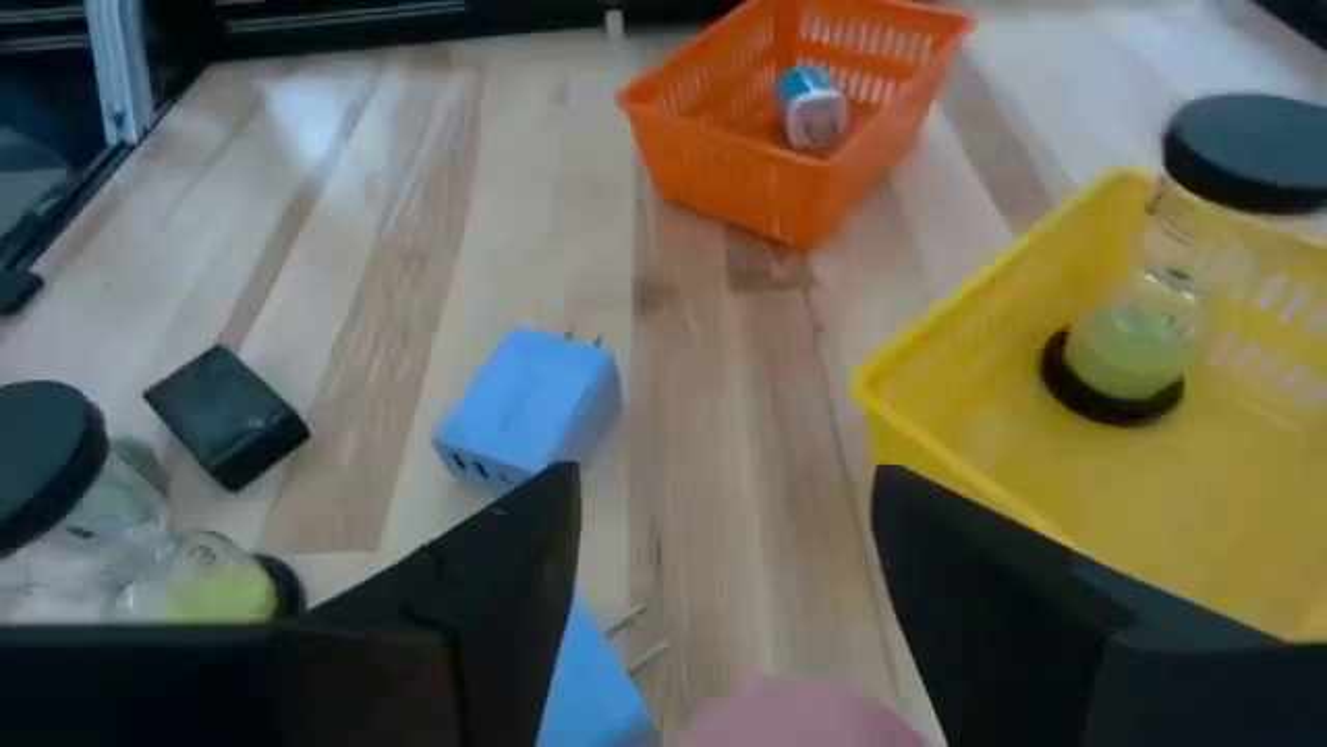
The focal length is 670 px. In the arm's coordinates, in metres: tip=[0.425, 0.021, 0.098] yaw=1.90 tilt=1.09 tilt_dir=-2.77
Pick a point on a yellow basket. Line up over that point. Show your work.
Yellow basket: at (1187, 496)
Spot straight below the gripper: (732, 699)
Error right in the picture ≈ 0.152 m
Error up in the picture ≈ 0.058 m
Picture right, in the arm's axes = (cos(yaw), sin(yaw)) = (cos(1.90), sin(1.90)) = (-0.323, 0.946)
Picture up, in the arm's axes = (-sin(yaw), cos(yaw)) = (-0.946, -0.323)
Move = error right × picture right + error up × picture up = 0.152 × (-0.323, 0.946) + 0.058 × (-0.946, -0.323) = (-0.104, 0.125) m
Goal = tip + move = (0.425, 0.021) + (-0.104, 0.125) = (0.321, 0.146) m
Distance to move = √((-0.104)² + 0.125²) = 0.163 m
Lined up before the move (within 0.02 m)? 0.163 ≥ 0.02, so no
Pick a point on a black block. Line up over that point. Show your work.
Black block: at (237, 426)
Spot straight below the gripper: (732, 699)
Error right in the picture ≈ -0.179 m
Error up in the picture ≈ 0.093 m
Picture right, in the arm's axes = (cos(yaw), sin(yaw)) = (cos(1.90), sin(1.90)) = (-0.323, 0.946)
Picture up, in the arm's axes = (-sin(yaw), cos(yaw)) = (-0.946, -0.323)
Move = error right × picture right + error up × picture up = -0.179 × (-0.323, 0.946) + 0.093 × (-0.946, -0.323) = (-0.030, -0.199) m
Goal = tip + move = (0.425, 0.021) + (-0.030, -0.199) = (0.395, -0.178) m
Distance to move = √((-0.030)² + (-0.199)²) = 0.201 m
Lined up before the move (within 0.02 m)? 0.201 ≥ 0.02, so no
